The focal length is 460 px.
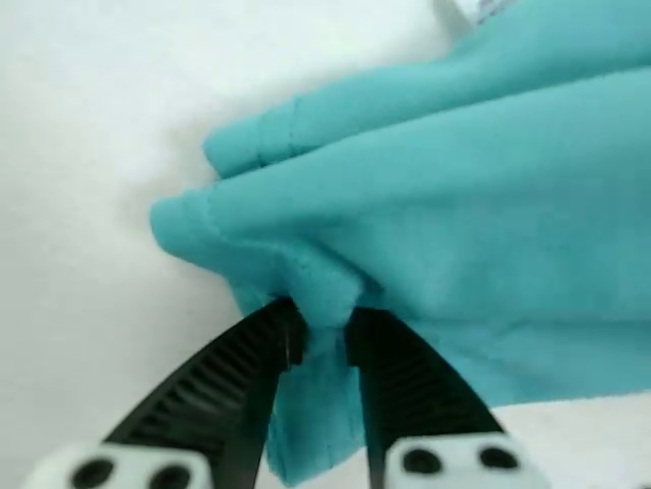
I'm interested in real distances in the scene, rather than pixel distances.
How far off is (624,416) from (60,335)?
17.4cm

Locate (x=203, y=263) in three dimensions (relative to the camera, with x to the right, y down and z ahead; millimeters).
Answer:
(-32, 5, 120)

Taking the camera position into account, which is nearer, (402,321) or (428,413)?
(428,413)

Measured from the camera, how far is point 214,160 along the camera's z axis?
0.362 feet

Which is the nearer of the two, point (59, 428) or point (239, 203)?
point (239, 203)

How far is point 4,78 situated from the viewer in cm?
10.3

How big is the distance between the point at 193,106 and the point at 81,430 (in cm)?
10.9

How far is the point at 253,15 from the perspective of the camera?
0.10 m

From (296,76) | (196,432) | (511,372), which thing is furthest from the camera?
(511,372)

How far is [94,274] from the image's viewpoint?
124 millimetres

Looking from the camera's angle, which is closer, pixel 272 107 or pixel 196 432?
pixel 196 432

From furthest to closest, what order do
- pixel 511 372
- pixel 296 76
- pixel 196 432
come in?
pixel 511 372, pixel 296 76, pixel 196 432

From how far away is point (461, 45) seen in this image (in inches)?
4.02

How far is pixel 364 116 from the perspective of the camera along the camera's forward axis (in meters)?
0.11

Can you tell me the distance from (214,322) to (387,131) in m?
0.07

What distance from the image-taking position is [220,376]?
0.10 m

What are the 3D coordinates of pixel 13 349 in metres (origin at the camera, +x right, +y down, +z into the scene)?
(-0.091, 0.031, 0.133)

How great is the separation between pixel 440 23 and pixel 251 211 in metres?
0.06

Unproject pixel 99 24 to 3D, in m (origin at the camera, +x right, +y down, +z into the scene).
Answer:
(-0.049, -0.047, 0.099)

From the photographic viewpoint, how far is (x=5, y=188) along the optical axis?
114 millimetres

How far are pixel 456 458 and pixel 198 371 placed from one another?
0.05 metres

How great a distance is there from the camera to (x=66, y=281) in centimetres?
12.4

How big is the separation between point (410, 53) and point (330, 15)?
1.9 cm
